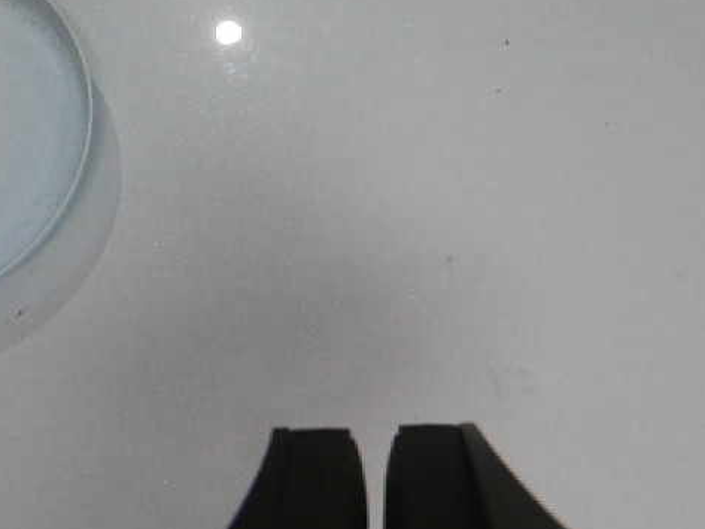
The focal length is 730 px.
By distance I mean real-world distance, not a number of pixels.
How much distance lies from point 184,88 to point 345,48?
0.08 m

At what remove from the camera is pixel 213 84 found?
1.212ft

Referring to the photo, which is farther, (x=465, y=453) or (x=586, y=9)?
(x=586, y=9)

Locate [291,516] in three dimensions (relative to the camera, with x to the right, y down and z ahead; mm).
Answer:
(-7, 30, 87)

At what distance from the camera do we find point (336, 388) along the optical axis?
0.33 m

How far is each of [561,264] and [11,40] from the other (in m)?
0.29

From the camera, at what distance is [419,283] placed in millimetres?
345

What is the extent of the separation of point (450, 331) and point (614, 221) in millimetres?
96

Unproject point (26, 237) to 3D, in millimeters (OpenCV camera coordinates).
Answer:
(-153, -12, 349)

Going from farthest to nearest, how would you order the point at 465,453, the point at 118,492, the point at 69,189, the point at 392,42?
the point at 392,42 > the point at 69,189 > the point at 118,492 > the point at 465,453

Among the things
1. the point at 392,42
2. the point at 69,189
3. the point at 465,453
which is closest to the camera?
the point at 465,453

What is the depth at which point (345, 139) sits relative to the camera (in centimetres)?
36.2

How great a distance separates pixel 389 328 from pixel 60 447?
15.6 cm

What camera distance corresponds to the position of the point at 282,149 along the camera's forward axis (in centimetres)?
36.1

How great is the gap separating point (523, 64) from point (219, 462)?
242 mm

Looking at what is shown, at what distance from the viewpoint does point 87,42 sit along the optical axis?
375 millimetres

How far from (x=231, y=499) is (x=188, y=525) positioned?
2.1 centimetres

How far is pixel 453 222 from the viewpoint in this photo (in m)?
0.35

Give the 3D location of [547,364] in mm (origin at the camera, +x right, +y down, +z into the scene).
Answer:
(90, 46, 335)

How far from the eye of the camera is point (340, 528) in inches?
3.33

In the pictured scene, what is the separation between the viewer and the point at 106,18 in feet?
1.24

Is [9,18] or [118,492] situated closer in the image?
[118,492]
